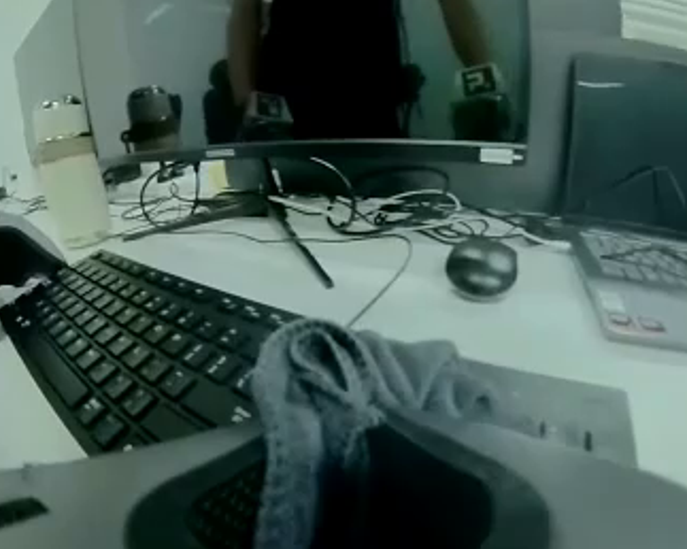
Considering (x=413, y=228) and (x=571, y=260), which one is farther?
(x=413, y=228)

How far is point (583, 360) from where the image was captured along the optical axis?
167 mm

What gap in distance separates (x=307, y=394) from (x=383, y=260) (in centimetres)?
21.1

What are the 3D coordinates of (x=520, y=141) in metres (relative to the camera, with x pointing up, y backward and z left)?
(0.096, -0.205, -0.130)

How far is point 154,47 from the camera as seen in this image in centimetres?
30.4

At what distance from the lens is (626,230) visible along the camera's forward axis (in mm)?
298

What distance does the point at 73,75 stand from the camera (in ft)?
1.346

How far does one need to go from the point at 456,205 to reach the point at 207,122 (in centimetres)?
32.1

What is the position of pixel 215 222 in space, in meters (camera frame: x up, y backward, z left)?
(0.071, -0.423, 0.178)

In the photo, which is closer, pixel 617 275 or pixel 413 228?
pixel 617 275

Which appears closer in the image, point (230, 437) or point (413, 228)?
point (230, 437)

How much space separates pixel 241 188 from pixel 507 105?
0.476 metres

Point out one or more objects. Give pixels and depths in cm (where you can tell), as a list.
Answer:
- grey cloth [347,394]: 10.2 cm
- mouse [481,267]: 23.4 cm
- laptop [685,284]

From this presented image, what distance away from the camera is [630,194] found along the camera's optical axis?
0.291 m

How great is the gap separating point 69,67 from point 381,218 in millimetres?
637

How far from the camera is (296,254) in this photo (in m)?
0.318

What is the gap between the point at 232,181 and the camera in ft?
1.846

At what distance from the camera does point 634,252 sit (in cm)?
25.6
